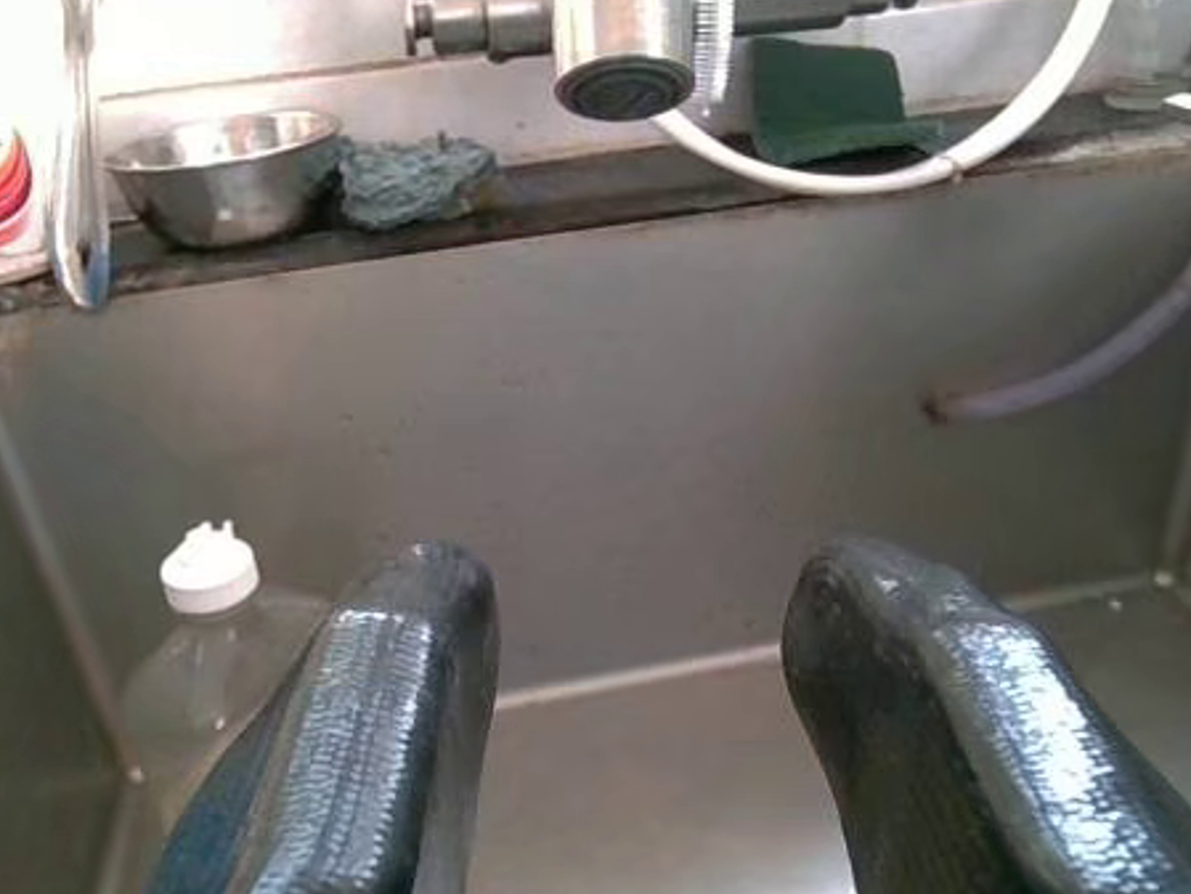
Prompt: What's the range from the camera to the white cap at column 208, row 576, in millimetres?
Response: 328 millimetres

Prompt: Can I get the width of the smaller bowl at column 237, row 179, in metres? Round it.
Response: 0.07 metres

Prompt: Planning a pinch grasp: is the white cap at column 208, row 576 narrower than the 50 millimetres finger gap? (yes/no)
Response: yes

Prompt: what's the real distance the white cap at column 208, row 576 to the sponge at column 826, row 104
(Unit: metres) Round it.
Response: 0.30 metres

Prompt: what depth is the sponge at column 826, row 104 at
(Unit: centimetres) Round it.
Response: 43 centimetres

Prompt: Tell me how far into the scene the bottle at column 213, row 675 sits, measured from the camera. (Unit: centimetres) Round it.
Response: 33 centimetres

